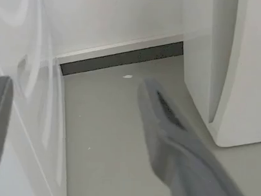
Relative to the camera, the spot at pixel (247,65) sits at a depth of 0.515 m.
Looking through the camera, the spot at pixel (64,180) is about 0.610 m away.
The spot at pixel (206,85) and the spot at pixel (60,17) are 0.399 m apart.
From the lens, the spot at pixel (107,112) is about 0.784 m away.
When the spot at pixel (206,85) and the spot at pixel (55,57) are compared by distance to the camera, the closer is the spot at pixel (206,85).
